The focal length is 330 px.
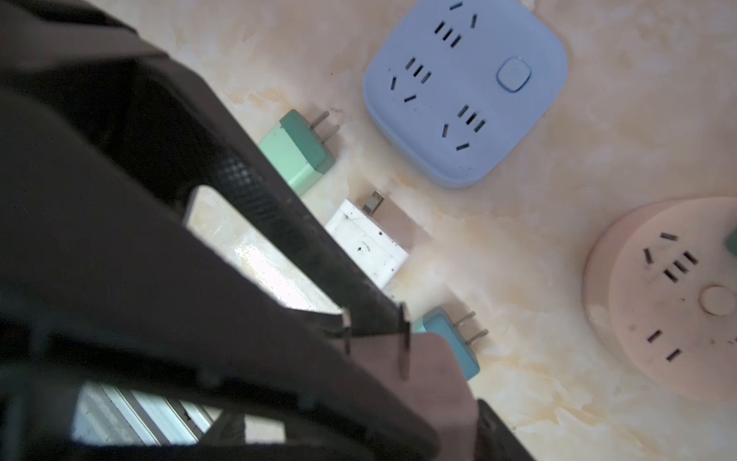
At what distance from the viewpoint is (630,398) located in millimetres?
210

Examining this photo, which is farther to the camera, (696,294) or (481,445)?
(696,294)

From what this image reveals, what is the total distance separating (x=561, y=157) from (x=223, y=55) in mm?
253

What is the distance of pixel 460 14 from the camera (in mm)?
196

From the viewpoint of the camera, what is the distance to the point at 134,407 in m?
0.26

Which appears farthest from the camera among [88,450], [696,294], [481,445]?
[696,294]

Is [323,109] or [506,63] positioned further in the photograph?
[323,109]

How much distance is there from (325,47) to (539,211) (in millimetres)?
183

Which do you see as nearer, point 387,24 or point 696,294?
point 696,294

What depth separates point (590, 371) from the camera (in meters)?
0.21

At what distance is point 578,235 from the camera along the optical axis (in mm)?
214

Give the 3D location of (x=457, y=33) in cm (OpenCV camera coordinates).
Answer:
(5.2, -10.7, 19.6)

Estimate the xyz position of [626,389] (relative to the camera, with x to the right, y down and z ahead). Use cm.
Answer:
(16.1, 9.3, 21.0)

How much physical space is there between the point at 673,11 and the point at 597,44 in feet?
0.14

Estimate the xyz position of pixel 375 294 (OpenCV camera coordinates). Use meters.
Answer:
(0.002, 0.014, 0.079)

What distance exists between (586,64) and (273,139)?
8.04 inches

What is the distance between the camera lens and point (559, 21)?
21.5 centimetres

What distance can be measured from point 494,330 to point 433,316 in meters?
0.05

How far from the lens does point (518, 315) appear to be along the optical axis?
0.720 feet

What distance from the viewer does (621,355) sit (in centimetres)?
19.1

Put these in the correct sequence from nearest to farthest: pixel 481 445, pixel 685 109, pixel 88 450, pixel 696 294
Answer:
pixel 88 450 → pixel 481 445 → pixel 696 294 → pixel 685 109

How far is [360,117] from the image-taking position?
236 mm

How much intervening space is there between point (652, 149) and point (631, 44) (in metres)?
0.06
